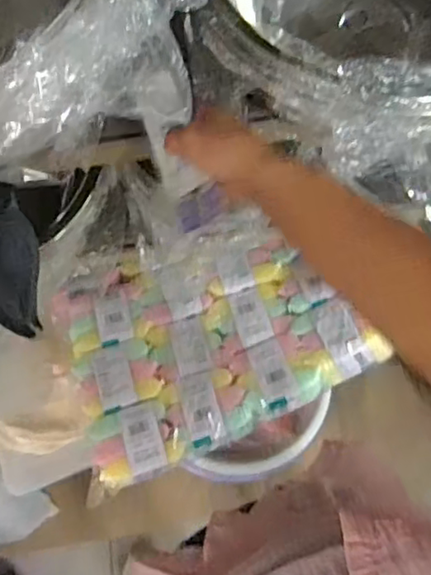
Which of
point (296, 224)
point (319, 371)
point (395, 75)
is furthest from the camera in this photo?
point (319, 371)

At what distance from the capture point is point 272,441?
3.851ft

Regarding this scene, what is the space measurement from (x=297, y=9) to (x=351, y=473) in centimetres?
51.2

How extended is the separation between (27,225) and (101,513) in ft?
3.270

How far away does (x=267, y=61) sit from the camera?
45.5 cm

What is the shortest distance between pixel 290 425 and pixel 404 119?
857 mm

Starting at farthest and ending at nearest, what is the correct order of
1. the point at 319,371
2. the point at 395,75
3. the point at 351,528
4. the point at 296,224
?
the point at 319,371 > the point at 296,224 > the point at 395,75 > the point at 351,528

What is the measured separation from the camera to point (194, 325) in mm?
987

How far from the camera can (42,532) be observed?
1284mm

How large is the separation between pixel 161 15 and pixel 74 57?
3.62 inches

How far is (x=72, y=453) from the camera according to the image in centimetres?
105.7

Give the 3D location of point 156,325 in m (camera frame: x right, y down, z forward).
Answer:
(-0.096, 0.054, 0.977)

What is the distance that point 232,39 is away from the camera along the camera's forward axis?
464 mm

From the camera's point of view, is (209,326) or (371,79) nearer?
(371,79)

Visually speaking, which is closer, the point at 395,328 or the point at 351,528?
the point at 351,528

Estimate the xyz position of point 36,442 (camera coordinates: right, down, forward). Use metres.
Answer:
(-0.298, 0.246, 1.040)

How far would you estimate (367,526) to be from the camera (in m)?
0.294

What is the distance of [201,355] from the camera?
0.972m

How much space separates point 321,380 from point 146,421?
262 mm

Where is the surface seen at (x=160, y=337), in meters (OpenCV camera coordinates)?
(-0.089, 0.072, 0.973)

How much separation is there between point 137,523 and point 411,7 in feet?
3.660

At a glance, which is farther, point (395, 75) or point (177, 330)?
point (177, 330)

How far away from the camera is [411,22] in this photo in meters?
0.599
